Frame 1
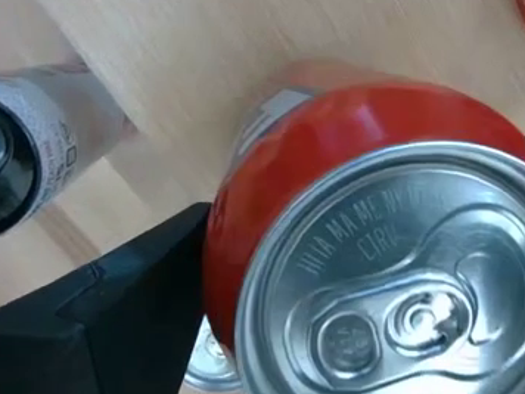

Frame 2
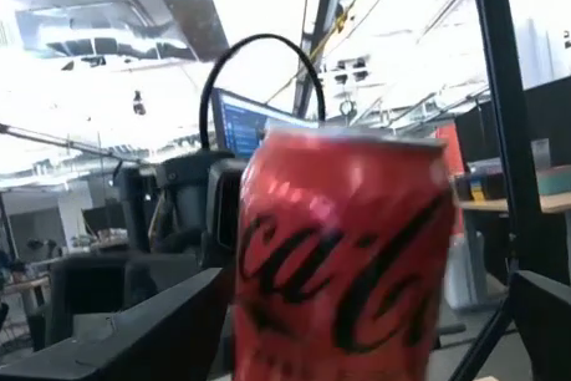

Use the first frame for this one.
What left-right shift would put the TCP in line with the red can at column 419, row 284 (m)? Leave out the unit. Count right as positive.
0.003
